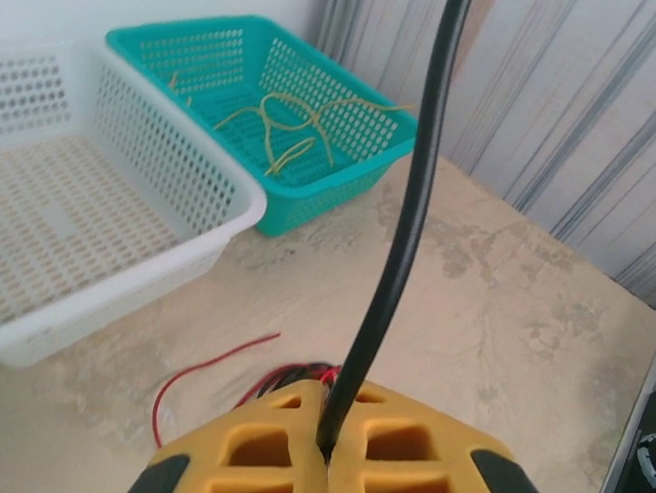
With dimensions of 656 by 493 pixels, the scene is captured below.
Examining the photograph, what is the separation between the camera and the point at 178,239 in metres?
0.47

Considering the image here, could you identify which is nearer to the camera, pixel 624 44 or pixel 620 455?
pixel 620 455

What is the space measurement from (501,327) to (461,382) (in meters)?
0.10

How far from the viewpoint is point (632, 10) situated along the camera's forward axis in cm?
55.8

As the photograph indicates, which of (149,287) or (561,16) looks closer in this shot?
(149,287)

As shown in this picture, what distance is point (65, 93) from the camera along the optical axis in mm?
525

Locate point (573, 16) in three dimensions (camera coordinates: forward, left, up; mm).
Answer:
(601, -336, 315)

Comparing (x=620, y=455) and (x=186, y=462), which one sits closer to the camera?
(x=186, y=462)

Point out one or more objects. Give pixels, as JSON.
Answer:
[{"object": "red cable", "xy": [205, 364]}, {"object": "black cable", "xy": [410, 195]}]

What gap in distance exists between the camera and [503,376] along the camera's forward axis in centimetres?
47.0

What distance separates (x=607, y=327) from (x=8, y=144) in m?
0.75

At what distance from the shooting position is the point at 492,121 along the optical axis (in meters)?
0.73

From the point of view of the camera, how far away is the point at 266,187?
412 millimetres

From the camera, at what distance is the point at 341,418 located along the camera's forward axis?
0.07m

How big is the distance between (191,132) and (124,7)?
328 mm

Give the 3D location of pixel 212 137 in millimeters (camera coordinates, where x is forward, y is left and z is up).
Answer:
(439, 115, 108)

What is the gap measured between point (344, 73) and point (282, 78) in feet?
0.39

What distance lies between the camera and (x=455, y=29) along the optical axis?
0.07 m
